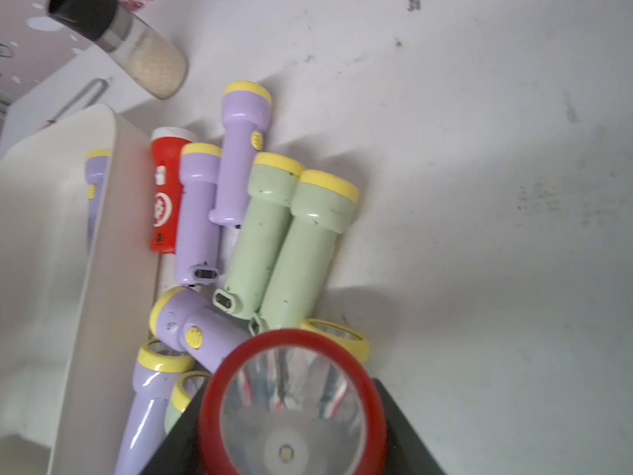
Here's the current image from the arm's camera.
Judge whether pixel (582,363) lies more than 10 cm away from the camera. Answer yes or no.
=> yes
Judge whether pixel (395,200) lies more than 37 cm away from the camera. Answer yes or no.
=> no
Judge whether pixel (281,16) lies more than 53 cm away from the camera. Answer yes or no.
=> no
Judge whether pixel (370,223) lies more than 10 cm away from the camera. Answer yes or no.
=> yes
